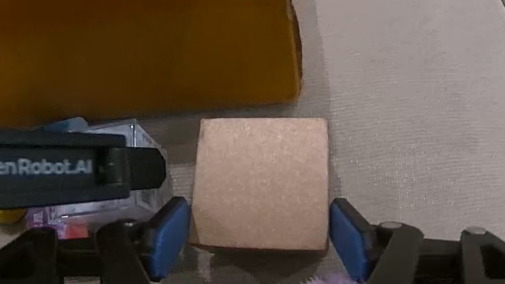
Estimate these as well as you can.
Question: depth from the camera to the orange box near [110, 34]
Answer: 6.4 inches

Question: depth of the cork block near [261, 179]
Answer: 5.4 inches

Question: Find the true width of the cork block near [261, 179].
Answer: 1.9 inches

